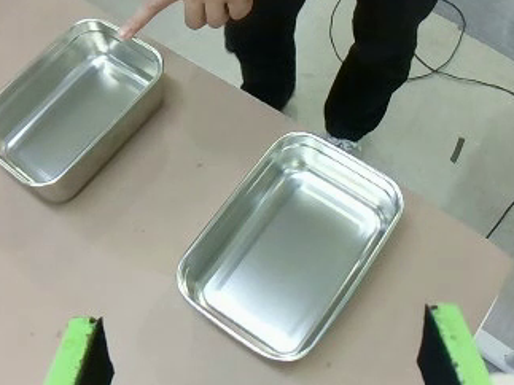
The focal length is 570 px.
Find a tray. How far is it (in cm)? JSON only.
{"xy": [54, 124], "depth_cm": 59.4}
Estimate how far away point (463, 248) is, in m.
0.506
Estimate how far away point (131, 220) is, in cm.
53.7
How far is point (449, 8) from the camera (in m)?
1.841
